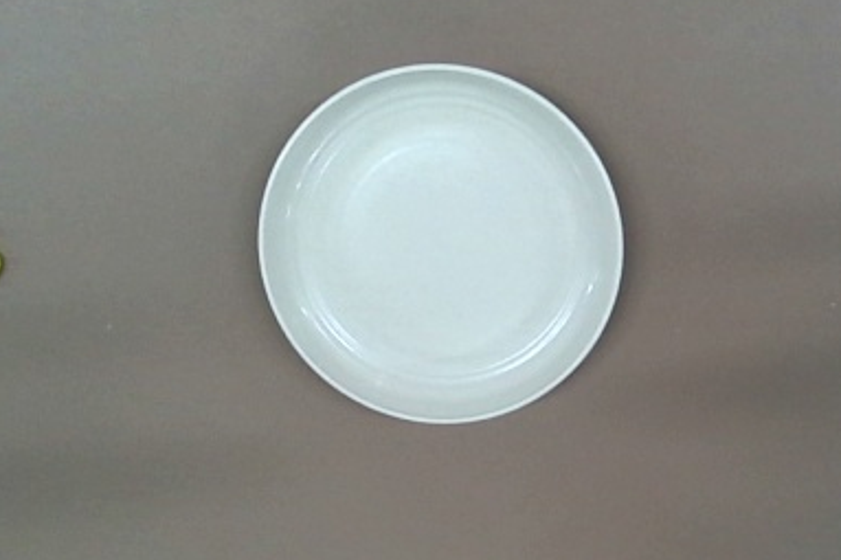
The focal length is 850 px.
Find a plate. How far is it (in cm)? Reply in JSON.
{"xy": [442, 249], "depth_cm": 48.3}
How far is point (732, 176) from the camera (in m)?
0.48
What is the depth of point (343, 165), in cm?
46.5
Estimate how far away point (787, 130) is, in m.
0.47
